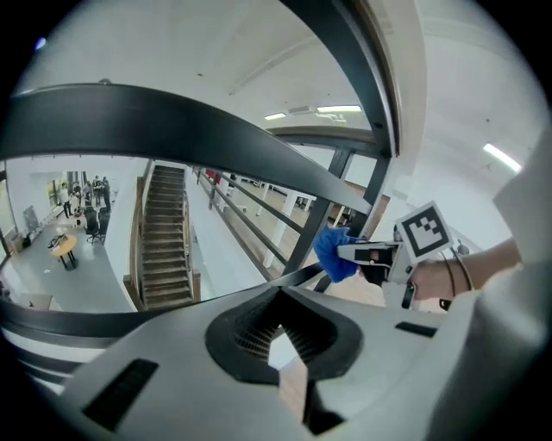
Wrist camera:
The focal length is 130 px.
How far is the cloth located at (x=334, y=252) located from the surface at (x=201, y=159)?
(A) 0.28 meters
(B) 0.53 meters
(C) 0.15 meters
(A) 0.28 meters
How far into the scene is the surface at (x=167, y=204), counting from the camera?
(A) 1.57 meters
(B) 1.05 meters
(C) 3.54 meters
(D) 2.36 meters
(C) 3.54 meters
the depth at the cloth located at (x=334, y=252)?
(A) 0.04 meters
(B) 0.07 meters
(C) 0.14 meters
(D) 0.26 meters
(D) 0.26 meters
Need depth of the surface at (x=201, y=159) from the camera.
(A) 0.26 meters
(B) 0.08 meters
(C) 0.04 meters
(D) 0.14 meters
(D) 0.14 meters
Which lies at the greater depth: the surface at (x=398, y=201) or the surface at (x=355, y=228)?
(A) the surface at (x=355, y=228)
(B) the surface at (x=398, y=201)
(B) the surface at (x=398, y=201)
